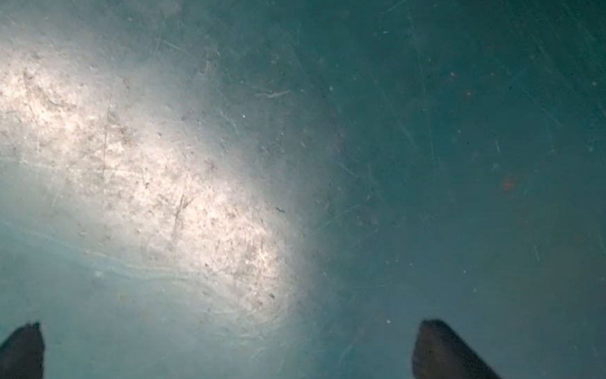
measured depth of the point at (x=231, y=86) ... 8.0 inches
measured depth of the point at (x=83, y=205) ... 8.7 inches
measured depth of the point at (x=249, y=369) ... 10.4 inches
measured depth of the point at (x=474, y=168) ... 9.0 inches
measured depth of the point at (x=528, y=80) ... 8.4 inches
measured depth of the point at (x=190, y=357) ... 10.2 inches
